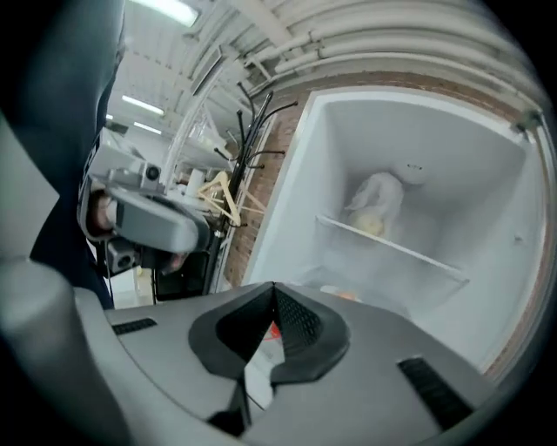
Q1. Tell me the depth offset from point (x=281, y=244) to point (x=263, y=199). In mm, please.
A1. Approximately 810 mm.

Q2. Depth reading at point (x=202, y=138)? In mm, please.
A2. Approximately 825 mm.

Q3. farther from camera: point (x=356, y=198) or point (x=372, y=258)?
A3. Point (x=372, y=258).

Q4. in the picture how much farther away point (x=199, y=179) is than point (x=364, y=185)
In mm, please.
A4. Approximately 730 mm.

